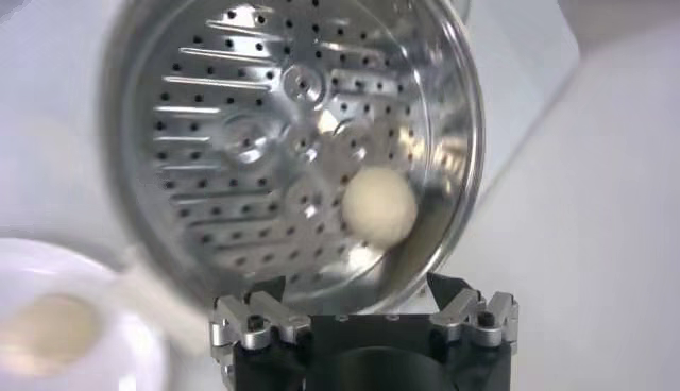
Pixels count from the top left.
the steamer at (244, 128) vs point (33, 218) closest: steamer at (244, 128)
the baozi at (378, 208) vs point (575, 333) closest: baozi at (378, 208)
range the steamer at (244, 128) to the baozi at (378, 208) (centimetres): 13.4
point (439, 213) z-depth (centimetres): 32.6
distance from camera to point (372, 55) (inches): 13.5
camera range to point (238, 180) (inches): 11.8
